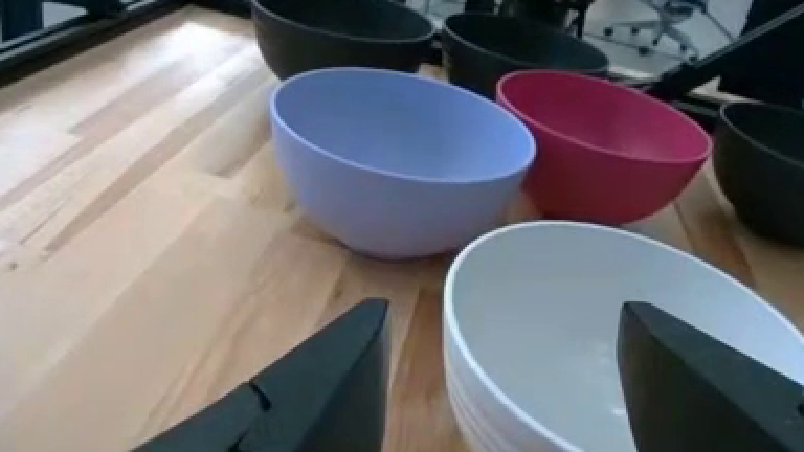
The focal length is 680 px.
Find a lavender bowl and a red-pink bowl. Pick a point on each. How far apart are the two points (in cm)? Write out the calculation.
Lavender bowl: pixel (405, 155), depth ~ 45.5 cm
Red-pink bowl: pixel (597, 160), depth ~ 41.6 cm
Offset in the image plane ~ 12.1 cm
Depth offset = 45.5 - 41.6 = 3.9 cm
Straight-line distance = sqrt(offset in the image plane**2 + depth offset**2) = sqrt(12.1**2 + 3.9**2) = 12.7 cm
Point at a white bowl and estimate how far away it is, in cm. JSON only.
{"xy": [545, 277], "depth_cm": 32.0}
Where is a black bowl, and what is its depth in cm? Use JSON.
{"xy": [340, 42], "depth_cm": 49.9}
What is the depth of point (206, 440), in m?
0.063
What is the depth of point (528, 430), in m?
0.205
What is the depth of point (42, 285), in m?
0.311
